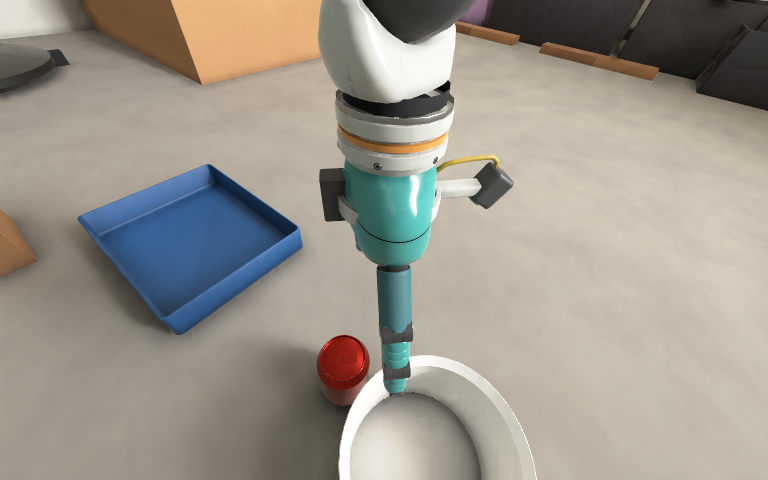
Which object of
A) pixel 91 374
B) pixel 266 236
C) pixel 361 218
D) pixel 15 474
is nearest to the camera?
pixel 361 218

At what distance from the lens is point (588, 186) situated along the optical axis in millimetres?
872

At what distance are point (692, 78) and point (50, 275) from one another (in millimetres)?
3117

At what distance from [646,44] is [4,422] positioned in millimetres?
3088

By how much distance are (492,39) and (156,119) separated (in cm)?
224.8

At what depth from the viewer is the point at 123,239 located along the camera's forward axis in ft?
1.93

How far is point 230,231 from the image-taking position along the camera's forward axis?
2.057 ft

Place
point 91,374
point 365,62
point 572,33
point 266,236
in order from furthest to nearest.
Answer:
point 572,33, point 266,236, point 91,374, point 365,62

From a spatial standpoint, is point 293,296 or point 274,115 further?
point 274,115

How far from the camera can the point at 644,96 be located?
1.51 meters

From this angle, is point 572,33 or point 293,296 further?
point 572,33

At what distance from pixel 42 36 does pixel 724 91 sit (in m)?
3.61

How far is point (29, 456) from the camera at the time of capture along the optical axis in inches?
13.92

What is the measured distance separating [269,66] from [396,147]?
1.54 metres

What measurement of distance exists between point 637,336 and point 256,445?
2.228ft

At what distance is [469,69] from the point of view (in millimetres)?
1591

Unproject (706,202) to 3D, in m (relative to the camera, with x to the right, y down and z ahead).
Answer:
(0.992, -0.115, 0.863)

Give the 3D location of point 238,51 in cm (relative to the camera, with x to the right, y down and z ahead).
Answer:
(-62.0, -80.3, 119.6)

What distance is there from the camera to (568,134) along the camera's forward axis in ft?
3.66

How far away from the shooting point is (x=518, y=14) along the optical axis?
208.1 cm

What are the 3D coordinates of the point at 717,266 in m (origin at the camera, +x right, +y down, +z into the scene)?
(0.806, 0.064, 0.679)

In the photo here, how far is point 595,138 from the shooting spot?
43.66 inches
